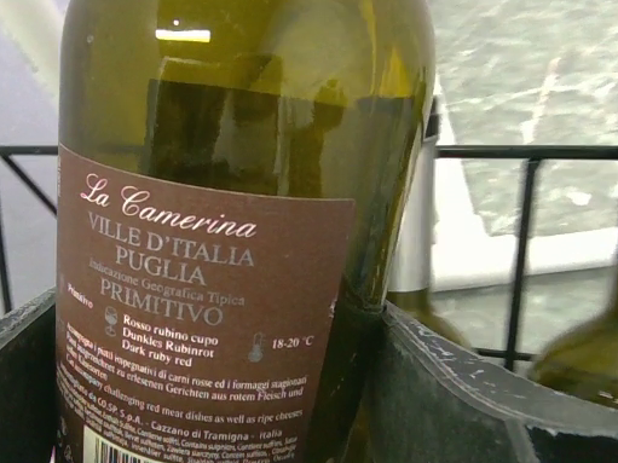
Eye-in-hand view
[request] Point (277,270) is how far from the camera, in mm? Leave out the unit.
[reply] 82
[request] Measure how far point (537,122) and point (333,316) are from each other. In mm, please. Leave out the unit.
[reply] 434
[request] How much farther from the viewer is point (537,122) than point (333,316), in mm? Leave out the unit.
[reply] 377
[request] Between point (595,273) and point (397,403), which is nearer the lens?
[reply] point (397,403)
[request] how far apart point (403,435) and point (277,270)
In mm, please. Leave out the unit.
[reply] 44
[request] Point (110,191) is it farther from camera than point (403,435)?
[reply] No.
